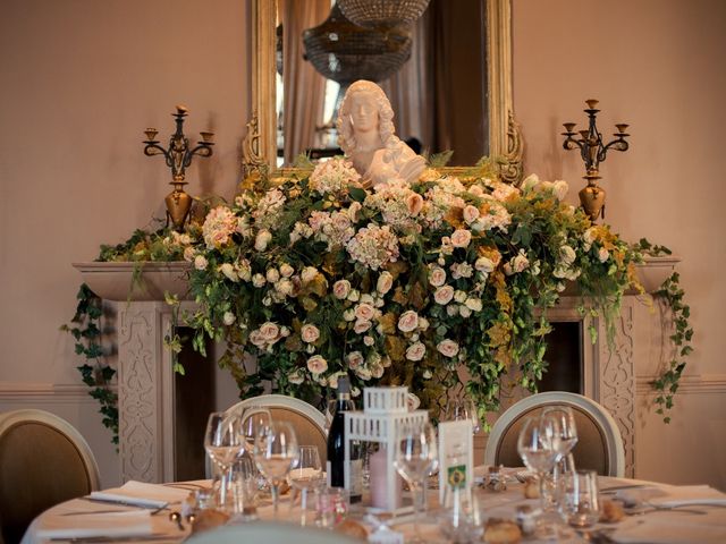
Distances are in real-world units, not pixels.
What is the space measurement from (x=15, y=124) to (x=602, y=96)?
2673 mm

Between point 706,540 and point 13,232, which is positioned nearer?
point 706,540

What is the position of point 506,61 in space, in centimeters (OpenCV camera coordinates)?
(65, -95, 481)

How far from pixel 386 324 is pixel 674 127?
1.99m

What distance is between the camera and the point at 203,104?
4.84 m

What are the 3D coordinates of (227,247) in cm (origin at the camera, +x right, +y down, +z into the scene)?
(-48, -9, 381)

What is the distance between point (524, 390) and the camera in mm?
4438

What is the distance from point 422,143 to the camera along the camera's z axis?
15.6 ft

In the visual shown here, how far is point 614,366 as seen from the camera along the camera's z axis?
4.43 metres

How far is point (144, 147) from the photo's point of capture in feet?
15.7

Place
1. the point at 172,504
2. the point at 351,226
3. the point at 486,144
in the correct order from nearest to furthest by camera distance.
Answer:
1. the point at 172,504
2. the point at 351,226
3. the point at 486,144

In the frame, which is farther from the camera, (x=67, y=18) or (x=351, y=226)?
(x=67, y=18)

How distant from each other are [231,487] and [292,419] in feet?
3.06

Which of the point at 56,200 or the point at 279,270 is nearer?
the point at 279,270

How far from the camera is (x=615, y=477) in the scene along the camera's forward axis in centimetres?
281

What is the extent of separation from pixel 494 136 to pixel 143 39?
5.42 feet

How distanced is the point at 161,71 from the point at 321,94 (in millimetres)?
736

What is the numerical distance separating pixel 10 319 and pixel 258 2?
1.81 meters

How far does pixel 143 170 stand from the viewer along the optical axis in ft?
15.8

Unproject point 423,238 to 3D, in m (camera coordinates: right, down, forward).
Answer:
(0.21, -0.12, 3.68)

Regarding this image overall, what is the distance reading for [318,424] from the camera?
3.19 m

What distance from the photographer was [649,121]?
4895 millimetres

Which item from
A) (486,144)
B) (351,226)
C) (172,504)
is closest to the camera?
(172,504)
